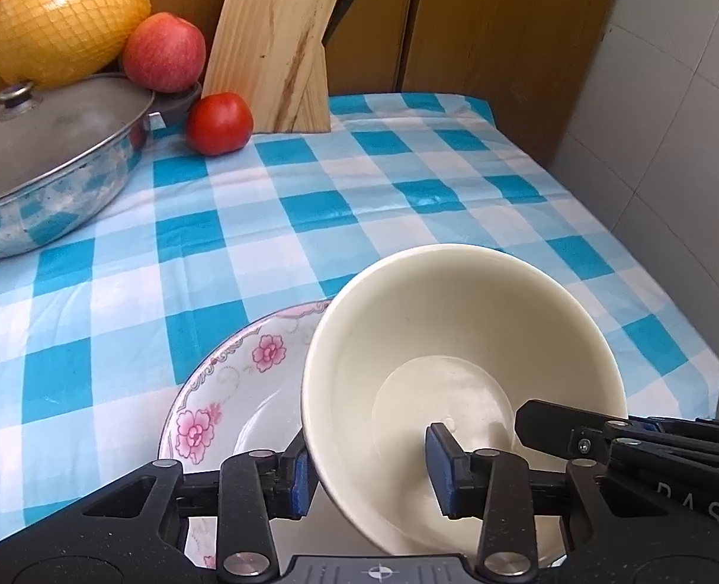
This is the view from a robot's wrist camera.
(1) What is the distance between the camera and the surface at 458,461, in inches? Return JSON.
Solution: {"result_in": 4.2}
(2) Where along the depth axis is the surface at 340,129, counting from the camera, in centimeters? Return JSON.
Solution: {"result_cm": 50.0}
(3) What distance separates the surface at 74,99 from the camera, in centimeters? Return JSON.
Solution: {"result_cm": 31.1}
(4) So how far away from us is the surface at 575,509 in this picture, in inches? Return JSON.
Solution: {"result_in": 3.0}
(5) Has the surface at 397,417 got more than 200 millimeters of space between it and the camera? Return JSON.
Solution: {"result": false}
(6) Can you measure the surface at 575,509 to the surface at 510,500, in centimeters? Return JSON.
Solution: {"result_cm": 1.6}
